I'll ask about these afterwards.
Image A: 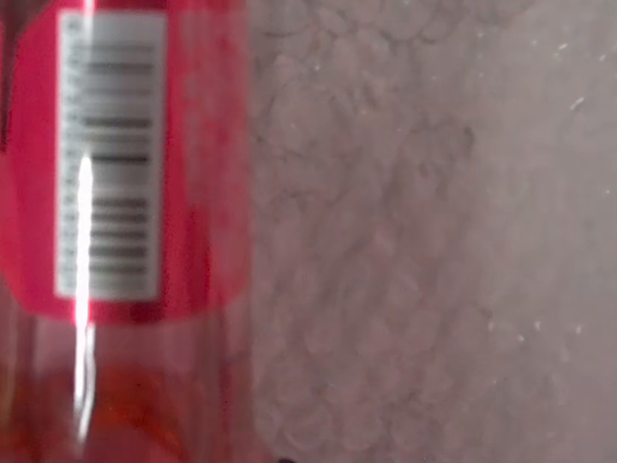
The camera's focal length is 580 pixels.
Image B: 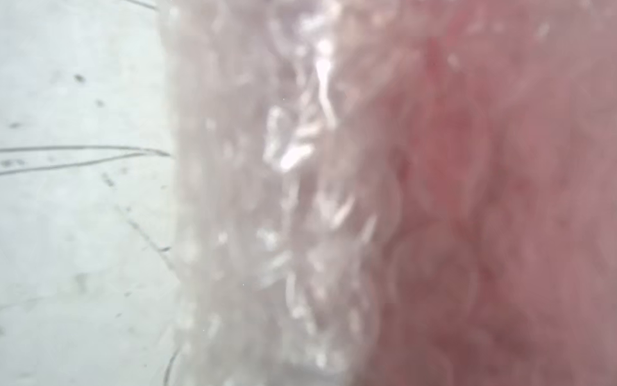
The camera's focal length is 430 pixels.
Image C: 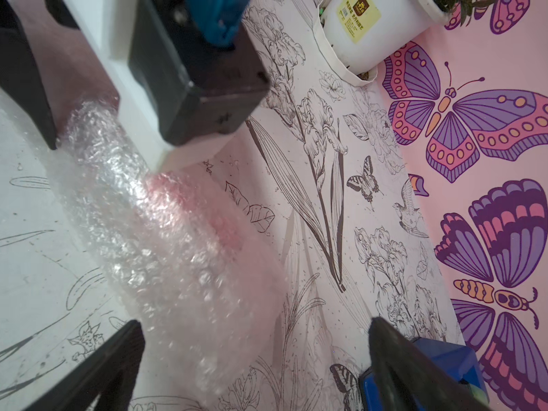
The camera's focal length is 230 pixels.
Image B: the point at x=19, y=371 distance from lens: 0.113 meters
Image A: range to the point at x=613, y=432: 0.172 meters
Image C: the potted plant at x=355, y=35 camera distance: 0.384 meters
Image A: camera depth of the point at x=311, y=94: 0.117 meters
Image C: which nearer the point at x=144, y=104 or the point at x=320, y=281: the point at x=144, y=104
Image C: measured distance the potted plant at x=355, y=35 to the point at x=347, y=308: 0.389 meters
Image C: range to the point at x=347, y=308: 0.297 meters
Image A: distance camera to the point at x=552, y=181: 0.149 meters
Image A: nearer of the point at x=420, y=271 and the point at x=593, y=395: the point at x=420, y=271
